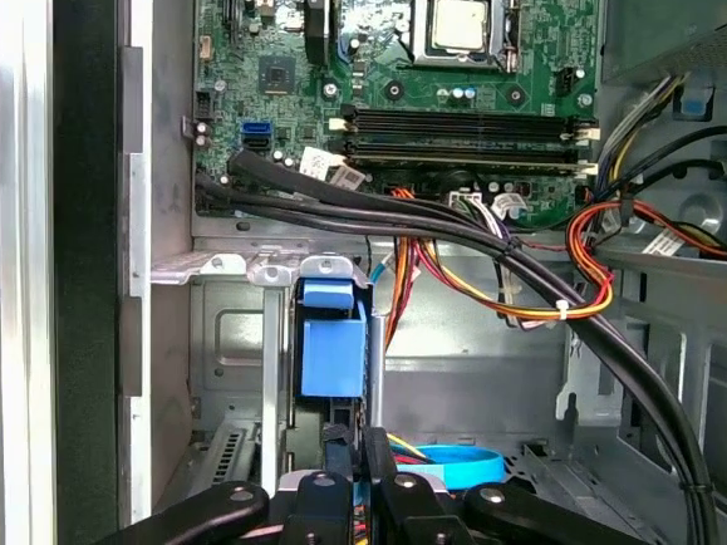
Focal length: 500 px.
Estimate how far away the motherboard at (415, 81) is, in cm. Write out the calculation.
True size ~ 24.5 cm
Endpoints: (194, 79), (593, 84)
Apparent size = sqrt((593 - 194)**2 + (84 - 79)**2) = 399 px
Distance from the camera = focal length * true size / apparent size = 500 * 24.5 / 399 = 30.7 cm
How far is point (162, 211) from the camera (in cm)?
25.0
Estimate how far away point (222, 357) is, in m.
0.321
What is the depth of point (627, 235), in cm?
31.2
